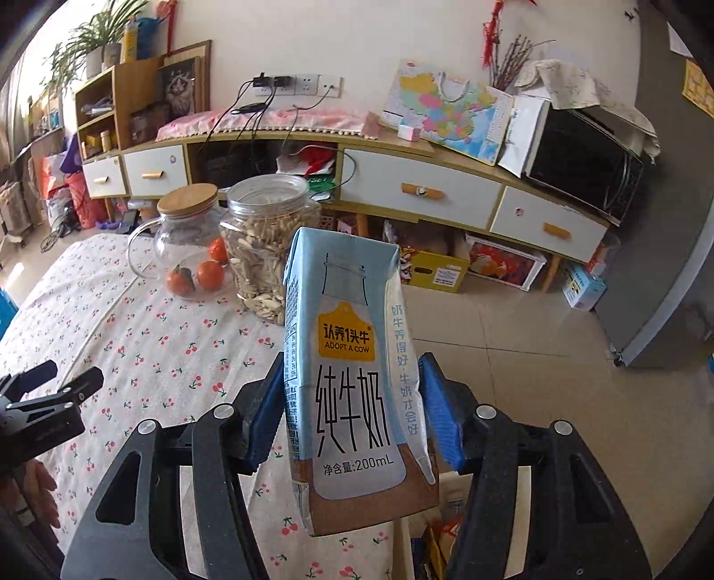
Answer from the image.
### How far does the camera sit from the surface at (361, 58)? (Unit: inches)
28.1

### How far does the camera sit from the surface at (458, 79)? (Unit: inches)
26.9

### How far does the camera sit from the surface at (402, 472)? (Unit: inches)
3.3

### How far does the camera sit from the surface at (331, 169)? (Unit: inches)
31.1

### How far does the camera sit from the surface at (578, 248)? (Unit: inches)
29.9

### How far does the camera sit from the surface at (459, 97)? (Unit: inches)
28.0

